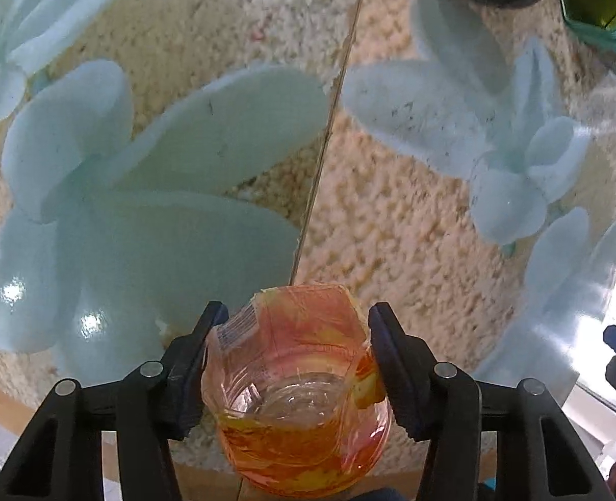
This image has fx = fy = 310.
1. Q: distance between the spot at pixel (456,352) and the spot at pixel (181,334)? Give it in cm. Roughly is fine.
My estimate is 16cm.
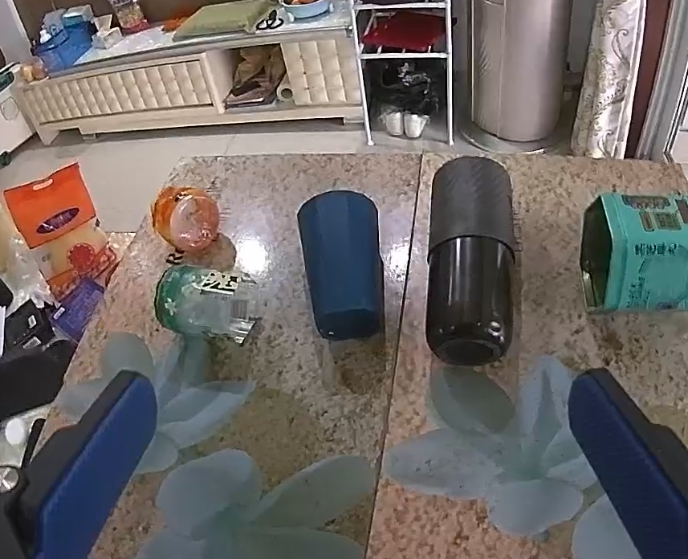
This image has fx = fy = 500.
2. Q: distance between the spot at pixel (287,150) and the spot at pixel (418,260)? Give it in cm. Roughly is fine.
My estimate is 150cm.
